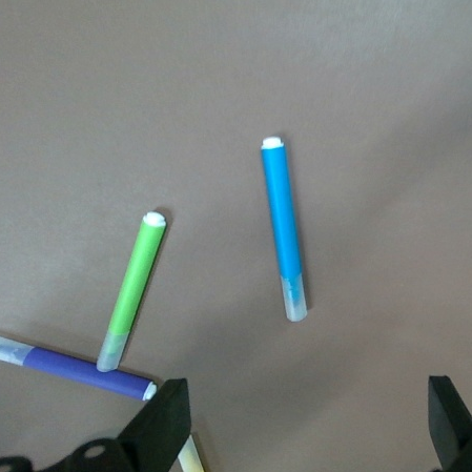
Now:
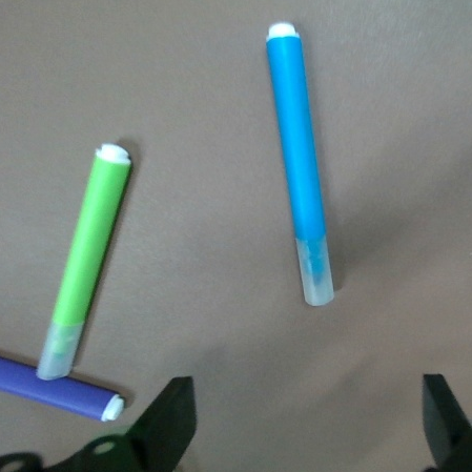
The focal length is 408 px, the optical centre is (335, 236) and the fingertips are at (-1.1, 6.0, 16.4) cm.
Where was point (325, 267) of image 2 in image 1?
[300, 295]
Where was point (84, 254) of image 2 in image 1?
[133, 287]
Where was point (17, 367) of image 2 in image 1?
[82, 363]
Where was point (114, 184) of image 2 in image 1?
[154, 239]
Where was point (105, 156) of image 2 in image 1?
[149, 221]
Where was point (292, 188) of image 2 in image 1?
[278, 244]
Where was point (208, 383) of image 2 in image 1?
[216, 373]
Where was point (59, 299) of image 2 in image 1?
[113, 317]
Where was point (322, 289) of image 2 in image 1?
[298, 310]
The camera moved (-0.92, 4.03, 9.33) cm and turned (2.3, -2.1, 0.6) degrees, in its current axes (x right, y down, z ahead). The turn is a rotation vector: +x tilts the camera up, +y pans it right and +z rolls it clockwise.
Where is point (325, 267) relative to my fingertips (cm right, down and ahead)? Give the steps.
In image 1: (300, 295)
Lens distortion: small
Without the rotation = (300, 295) rotated by (-2.3, 2.1, -0.6) degrees = (316, 312)
Parallax in y = 312 - 267 = 45 px
Pixels from centre = 312 - 236 = 76 px
Depth = (focal length * move down - pixels from centre * move ahead) / parallax = (408 * 4.03 - 76 * 9.33) / 45 = (1644.24 - 709.08) / 45 = 935.16 / 45 = 20.8 cm
Right of the camera = (x - centre x) * depth / focal length = (325 - 335) * 20.8 / 408 = -0.5 cm
Down from the camera = (y - centre y) * depth / focal length = (267 - 236) * 20.8 / 408 = 1.6 cm
From the fingertips = (right, down, depth) - fingertips = (-0.5, 1.6, 20.8) - (-1.1, 6.0, 16.4) = (0.6, -4.4, 4.4) cm
Between the fingers? no
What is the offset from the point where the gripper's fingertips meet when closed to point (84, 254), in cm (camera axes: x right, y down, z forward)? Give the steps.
In image 1: (133, 287)
Lens distortion: small
Without the rotation = (133, 287) rotated by (-2.3, 2.1, -0.6) degrees = (151, 305)
Parallax in x = 151 - 84 = 67 px
Pixels from centre = 151 - 335 = -184 px
Depth = (focal length * move right - pixels from centre * move ahead) / parallax = (408 * (-0.92) - (-184) * 9.33) / 67 = (-375.36 - (-1716.72)) / 67 = 1341.36 / 67 = 20.0 cm
Right of the camera = (x - centre x) * depth / focal length = (84 - 335) * 20.0 / 408 = -12.3 cm
Down from the camera = (y - centre y) * depth / focal length = (254 - 236) * 20.0 / 408 = 0.9 cm
From the fingertips = (right, down, depth) - fingertips = (-12.3, 0.9, 20.0) - (-1.1, 6.0, 16.4) = (-11.2, -5.1, 3.6) cm
Between the fingers? no
